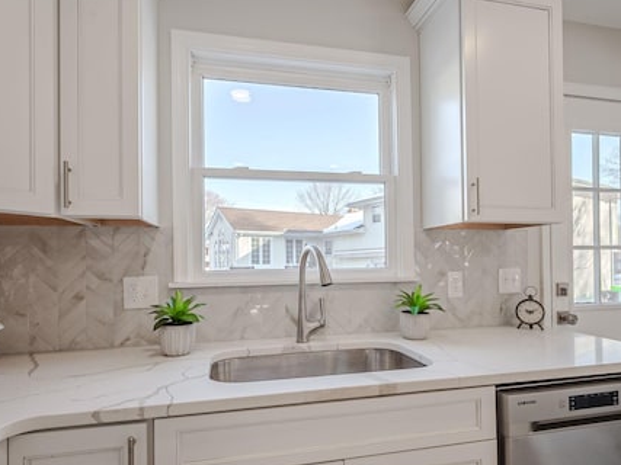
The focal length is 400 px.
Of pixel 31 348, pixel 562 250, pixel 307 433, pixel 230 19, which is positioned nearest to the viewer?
pixel 307 433

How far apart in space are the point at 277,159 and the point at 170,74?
21.9 inches

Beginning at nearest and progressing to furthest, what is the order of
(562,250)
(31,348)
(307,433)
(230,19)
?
1. (307,433)
2. (31,348)
3. (230,19)
4. (562,250)

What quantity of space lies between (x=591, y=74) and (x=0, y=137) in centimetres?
272

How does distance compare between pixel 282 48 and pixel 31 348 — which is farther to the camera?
pixel 282 48

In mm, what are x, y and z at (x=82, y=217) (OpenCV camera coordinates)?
(-732, -46, 1286)

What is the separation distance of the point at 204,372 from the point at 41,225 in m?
0.88

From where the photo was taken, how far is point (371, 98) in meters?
2.01

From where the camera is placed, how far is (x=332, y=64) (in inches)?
73.8

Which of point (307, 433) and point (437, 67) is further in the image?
point (437, 67)

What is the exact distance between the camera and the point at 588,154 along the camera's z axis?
7.38ft

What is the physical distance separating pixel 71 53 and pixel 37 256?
0.75m

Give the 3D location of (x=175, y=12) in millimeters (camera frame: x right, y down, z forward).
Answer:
(-568, -919, 1733)

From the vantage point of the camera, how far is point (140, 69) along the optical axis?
1355mm

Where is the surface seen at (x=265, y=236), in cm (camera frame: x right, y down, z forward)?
(-21, 2, 183)

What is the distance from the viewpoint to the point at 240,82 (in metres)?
1.85

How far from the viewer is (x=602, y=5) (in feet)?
6.92

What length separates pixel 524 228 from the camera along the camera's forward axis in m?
2.05

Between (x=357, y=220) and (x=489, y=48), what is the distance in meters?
0.89

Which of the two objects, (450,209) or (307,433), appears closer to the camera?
(307,433)

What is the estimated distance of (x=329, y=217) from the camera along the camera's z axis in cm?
192

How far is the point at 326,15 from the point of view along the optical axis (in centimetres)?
189

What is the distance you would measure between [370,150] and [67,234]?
4.50ft
